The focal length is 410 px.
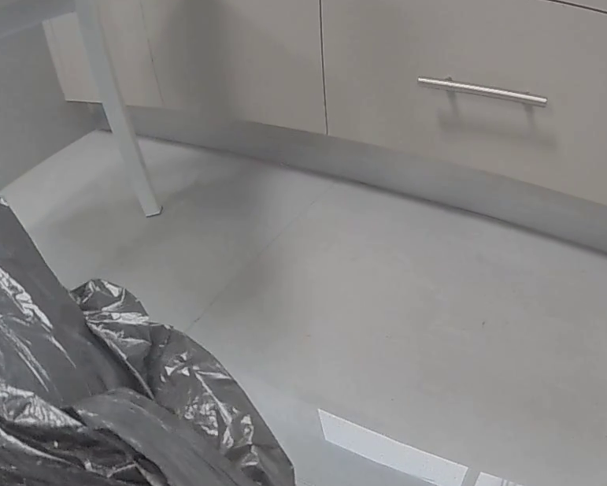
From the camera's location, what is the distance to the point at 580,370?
0.359 meters

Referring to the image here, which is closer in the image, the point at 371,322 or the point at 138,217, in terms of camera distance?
the point at 371,322

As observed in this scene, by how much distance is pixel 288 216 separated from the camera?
0.666 metres

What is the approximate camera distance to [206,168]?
32.90 inches

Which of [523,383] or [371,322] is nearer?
[523,383]

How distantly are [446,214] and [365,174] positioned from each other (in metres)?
0.159

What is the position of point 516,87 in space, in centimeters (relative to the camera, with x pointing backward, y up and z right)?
(-41.1, 18.7, 23.0)

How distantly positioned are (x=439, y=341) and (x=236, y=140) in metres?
0.589

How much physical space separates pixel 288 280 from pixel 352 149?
26.1cm

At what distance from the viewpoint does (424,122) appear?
0.511 m

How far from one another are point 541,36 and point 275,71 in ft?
1.236

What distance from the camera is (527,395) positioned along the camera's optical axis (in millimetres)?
354

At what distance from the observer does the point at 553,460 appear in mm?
294

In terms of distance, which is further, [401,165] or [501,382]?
[401,165]

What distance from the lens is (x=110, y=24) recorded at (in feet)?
2.522

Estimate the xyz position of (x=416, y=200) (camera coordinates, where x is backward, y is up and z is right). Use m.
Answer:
(-0.653, 0.072, 0.181)

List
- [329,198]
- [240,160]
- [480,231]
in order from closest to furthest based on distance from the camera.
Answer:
1. [480,231]
2. [329,198]
3. [240,160]

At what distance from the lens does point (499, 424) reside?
0.338m

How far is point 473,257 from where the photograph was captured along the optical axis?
0.530m

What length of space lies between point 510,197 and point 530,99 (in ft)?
0.618

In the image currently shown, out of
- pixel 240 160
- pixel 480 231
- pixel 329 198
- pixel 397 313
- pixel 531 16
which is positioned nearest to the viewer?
pixel 531 16

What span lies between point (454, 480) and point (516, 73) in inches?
17.09

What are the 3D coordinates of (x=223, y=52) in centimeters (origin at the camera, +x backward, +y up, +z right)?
(-64.5, 29.6, -13.6)
